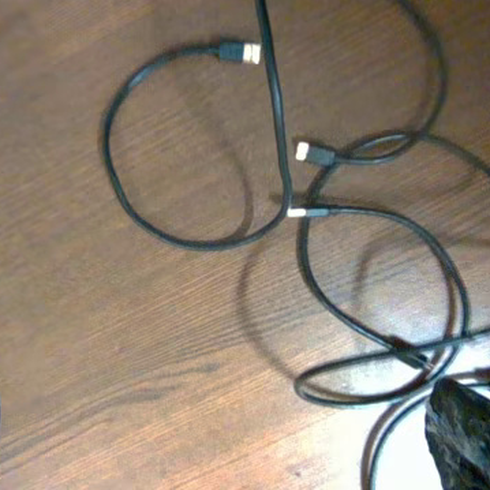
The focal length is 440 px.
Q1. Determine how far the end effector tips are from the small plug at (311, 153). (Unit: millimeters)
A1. 280

